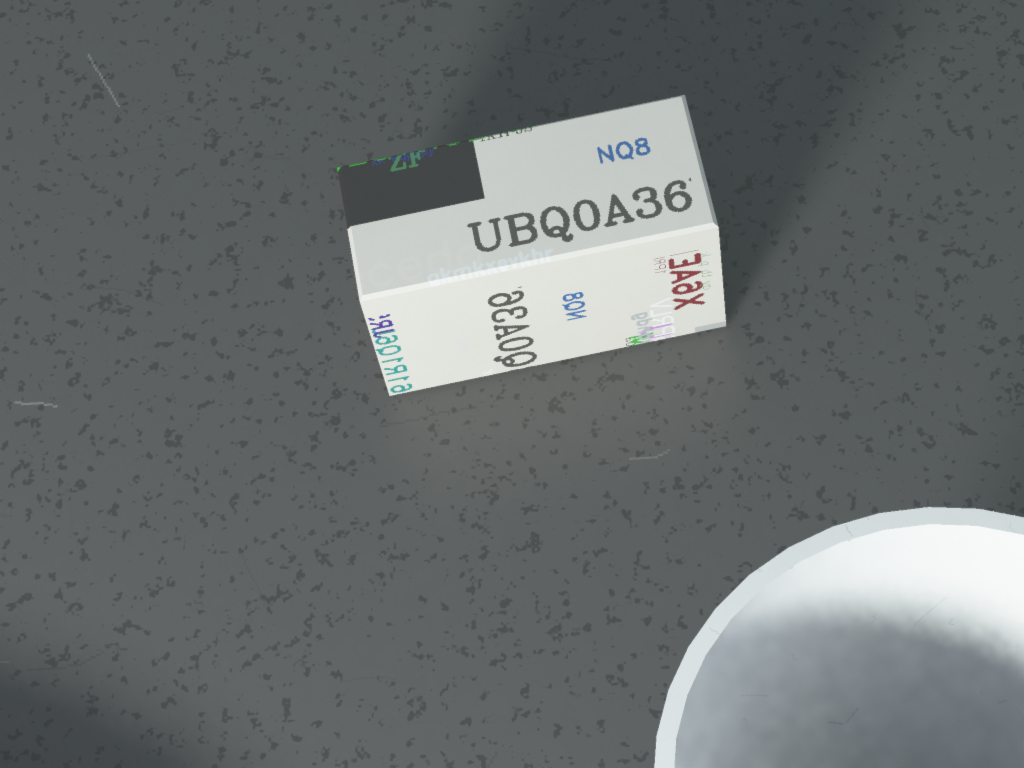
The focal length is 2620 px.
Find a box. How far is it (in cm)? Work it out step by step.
Pixel: (534, 245)
Edge pixels: (357, 283), (713, 208)
Size in pixels = sqrt((713 - 357)**2 + (283 - 208)**2) = 364 px
Physical size ~ 7.0 cm
Depth = focal length * physical size / size in pixels = 2620 * 7.0 / 364 = 50.4 cm
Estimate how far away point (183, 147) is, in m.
0.572
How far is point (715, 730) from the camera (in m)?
0.417
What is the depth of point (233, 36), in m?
0.585
